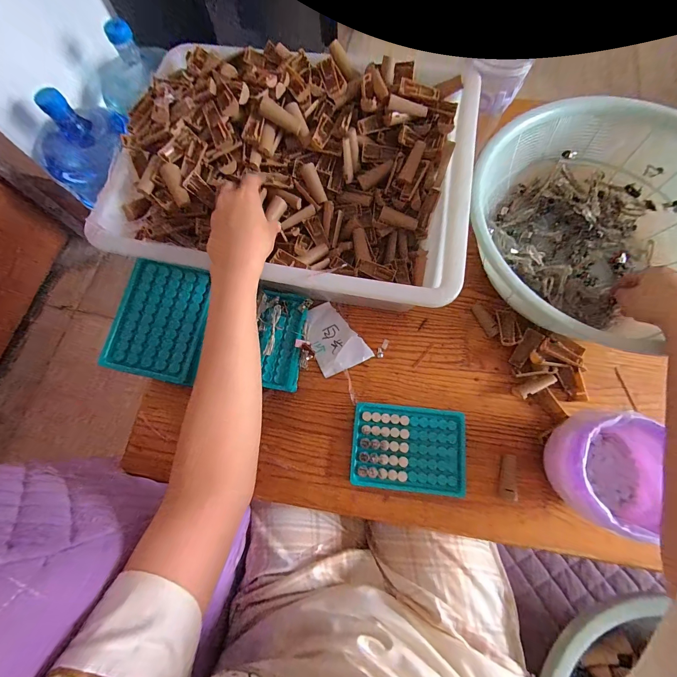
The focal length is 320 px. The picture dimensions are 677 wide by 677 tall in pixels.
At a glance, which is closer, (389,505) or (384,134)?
(389,505)

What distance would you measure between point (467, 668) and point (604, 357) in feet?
1.238

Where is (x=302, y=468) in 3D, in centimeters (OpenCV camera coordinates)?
(-4.4, 15.8, 38.4)

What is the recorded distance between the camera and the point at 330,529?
1.344 feet

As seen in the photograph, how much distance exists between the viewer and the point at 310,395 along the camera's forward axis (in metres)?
0.409

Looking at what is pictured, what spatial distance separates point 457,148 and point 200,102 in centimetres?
29.6

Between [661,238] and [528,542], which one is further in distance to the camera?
[661,238]

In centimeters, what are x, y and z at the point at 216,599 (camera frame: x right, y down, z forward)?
(-14.0, 30.0, 36.3)

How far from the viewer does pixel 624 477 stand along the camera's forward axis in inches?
13.54

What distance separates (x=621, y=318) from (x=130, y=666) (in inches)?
22.29

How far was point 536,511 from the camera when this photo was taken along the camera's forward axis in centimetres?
36.0

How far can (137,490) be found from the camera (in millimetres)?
310

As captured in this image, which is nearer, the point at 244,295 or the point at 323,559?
the point at 244,295

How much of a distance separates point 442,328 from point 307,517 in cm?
30.5

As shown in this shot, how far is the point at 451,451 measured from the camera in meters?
0.375

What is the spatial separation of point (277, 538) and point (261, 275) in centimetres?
32.5

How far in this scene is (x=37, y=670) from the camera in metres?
0.174

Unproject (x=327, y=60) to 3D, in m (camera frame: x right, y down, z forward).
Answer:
(-0.014, -0.334, 0.380)

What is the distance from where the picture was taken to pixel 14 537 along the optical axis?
0.625 ft

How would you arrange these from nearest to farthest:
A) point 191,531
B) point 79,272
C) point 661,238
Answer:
1. point 191,531
2. point 661,238
3. point 79,272

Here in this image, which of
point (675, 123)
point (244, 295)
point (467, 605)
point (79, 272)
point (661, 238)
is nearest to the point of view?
point (244, 295)

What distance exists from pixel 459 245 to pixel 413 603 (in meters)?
0.387

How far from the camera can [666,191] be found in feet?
1.366
